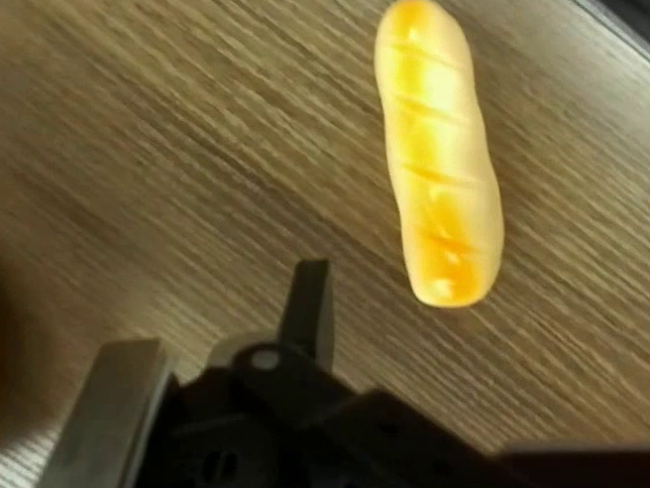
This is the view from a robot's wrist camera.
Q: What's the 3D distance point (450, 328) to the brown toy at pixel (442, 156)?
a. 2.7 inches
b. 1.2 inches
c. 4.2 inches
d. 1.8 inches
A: a. 2.7 inches
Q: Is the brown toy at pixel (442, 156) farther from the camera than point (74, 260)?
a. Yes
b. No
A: b. No
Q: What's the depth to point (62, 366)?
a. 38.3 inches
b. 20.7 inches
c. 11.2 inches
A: c. 11.2 inches
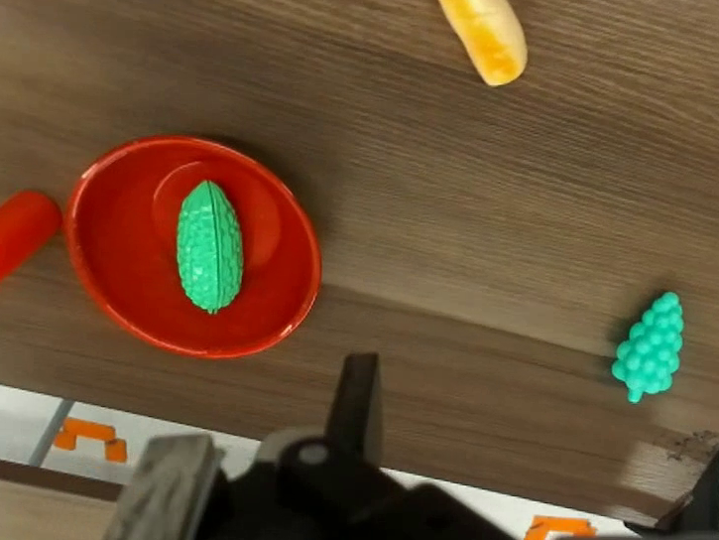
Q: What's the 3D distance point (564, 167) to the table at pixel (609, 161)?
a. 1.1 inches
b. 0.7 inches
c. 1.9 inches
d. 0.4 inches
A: a. 1.1 inches
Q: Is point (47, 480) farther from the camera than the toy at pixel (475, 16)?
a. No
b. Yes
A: b. Yes
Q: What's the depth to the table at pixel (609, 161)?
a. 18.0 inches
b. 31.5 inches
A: a. 18.0 inches
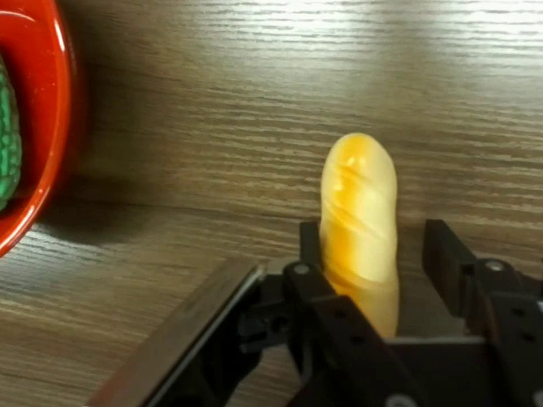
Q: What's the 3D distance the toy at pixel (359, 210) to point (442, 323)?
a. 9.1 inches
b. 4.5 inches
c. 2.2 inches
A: c. 2.2 inches
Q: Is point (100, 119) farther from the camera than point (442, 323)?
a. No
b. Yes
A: b. Yes
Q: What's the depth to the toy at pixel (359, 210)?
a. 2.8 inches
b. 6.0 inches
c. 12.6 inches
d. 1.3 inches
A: b. 6.0 inches
